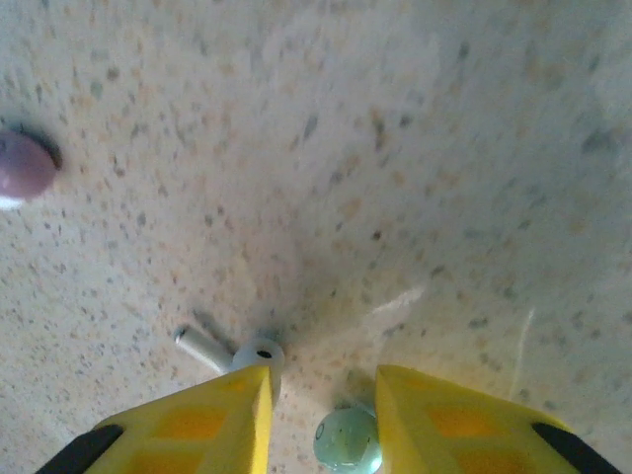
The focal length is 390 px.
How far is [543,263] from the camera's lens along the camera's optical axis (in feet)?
0.216

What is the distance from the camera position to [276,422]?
11.8cm

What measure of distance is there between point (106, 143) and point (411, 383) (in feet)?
0.282

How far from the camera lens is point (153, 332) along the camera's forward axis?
119 mm

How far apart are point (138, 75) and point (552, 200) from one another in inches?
3.13

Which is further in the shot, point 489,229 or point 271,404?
point 271,404

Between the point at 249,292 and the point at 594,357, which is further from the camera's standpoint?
the point at 249,292

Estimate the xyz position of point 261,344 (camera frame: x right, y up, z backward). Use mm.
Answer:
(-14, -26, -99)

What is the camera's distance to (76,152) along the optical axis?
94mm

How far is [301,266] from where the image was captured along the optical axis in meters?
0.085

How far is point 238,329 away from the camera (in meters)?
0.104

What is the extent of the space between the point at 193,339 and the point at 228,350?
0.011 metres

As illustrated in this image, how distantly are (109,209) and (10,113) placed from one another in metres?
0.033

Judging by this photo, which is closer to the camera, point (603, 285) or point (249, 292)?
point (603, 285)

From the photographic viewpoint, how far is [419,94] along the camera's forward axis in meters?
0.060

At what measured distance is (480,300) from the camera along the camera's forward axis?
0.242 ft

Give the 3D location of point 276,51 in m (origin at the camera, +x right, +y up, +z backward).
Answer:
(-0.007, 0.032, -0.065)

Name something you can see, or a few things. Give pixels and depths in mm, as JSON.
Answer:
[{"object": "pale blue earbud", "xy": [348, 440], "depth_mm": 95}, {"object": "white stemmed earbud", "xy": [245, 356], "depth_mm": 97}]
